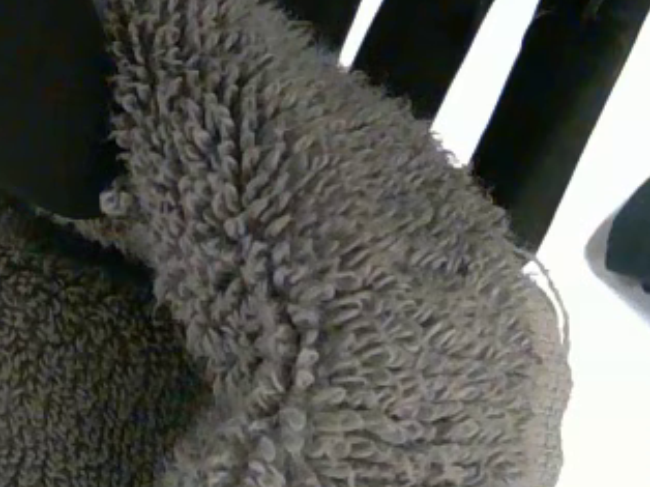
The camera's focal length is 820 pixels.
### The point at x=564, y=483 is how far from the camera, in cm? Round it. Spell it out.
Twenty-two centimetres.

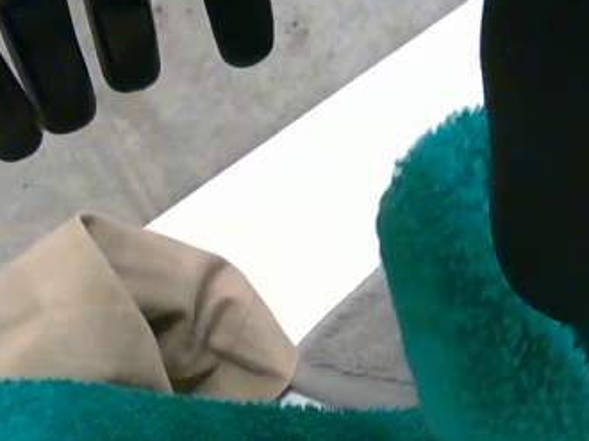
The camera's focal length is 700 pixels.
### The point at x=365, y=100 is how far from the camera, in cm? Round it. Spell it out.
Sixty-five centimetres.

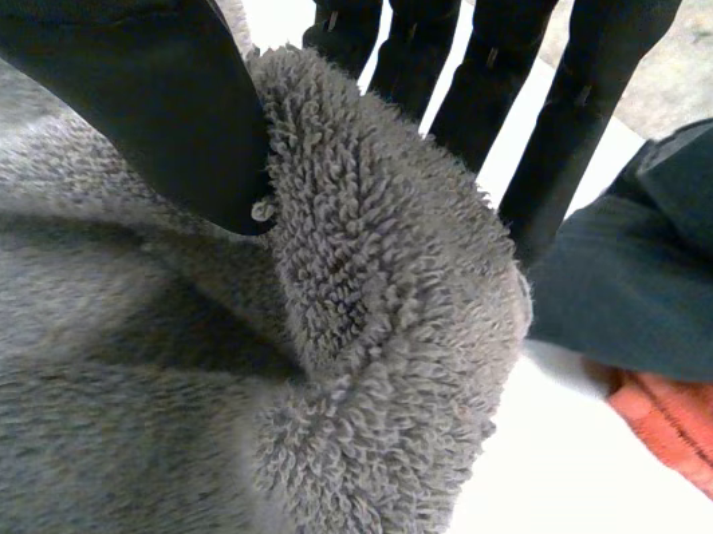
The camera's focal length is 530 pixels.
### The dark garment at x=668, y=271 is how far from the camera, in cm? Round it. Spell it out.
Twenty-three centimetres.

